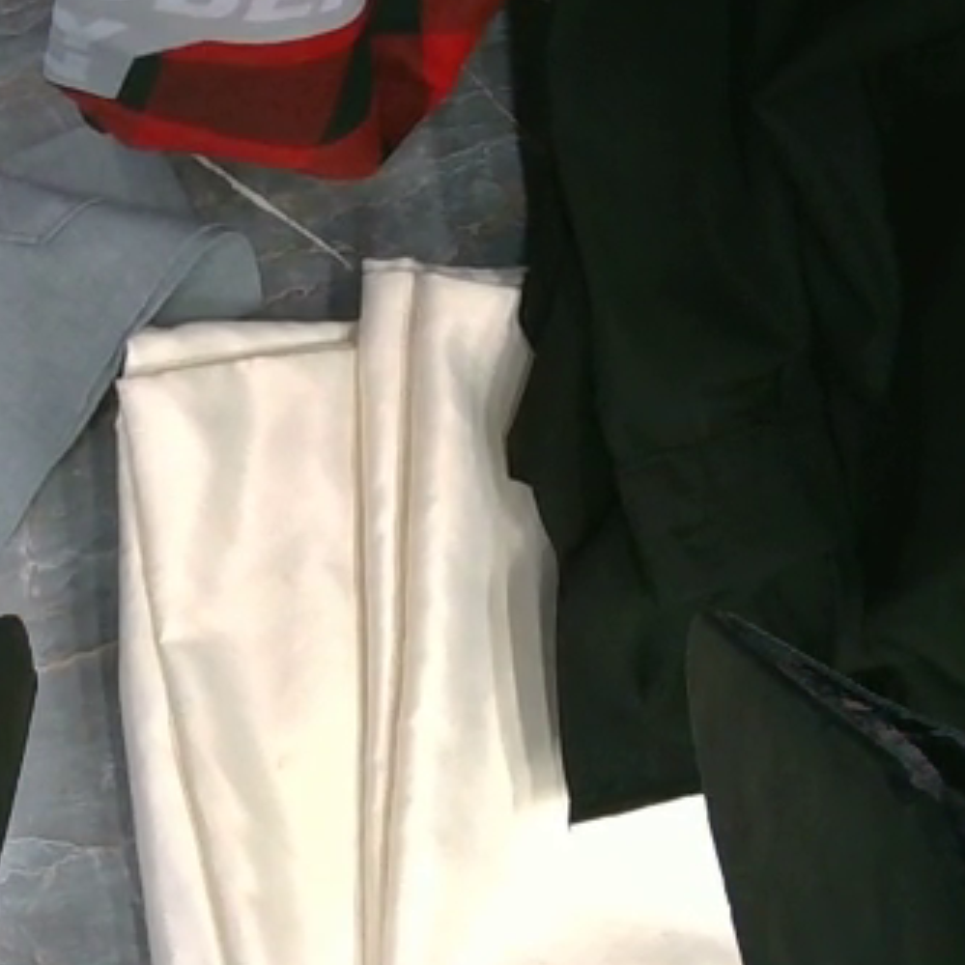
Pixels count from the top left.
After a 4 centimetres push forward along its pointing axis, is the end effector still shy of the cream cloth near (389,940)? Write 1 for yes and 0 for no.
0
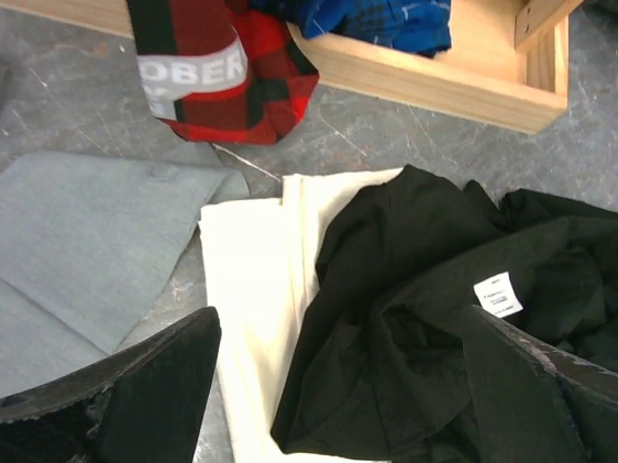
After a 24 centimetres push forward along its pointing axis, is the end effector still shy of the white sheet near (262,244)? Write 1 for yes and 0 for no.
0
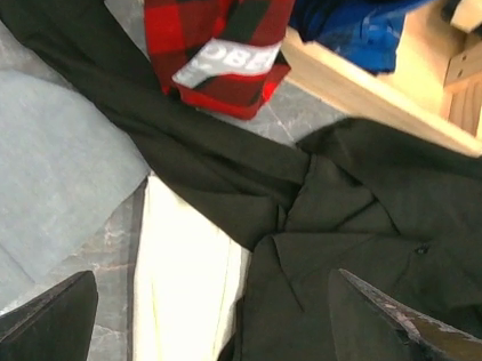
After a 10 centimetres push forward along its pointing axis, is the end effector still shy of the black fabric near (368,200)? Write 1 for yes and 0 for no.
1
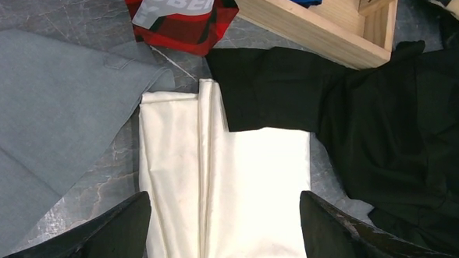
After a 9 centimetres push forward along its pointing axis, is the end effector still shy of the black fabric near (392,123)? Write 1 for yes and 0 for no.
1
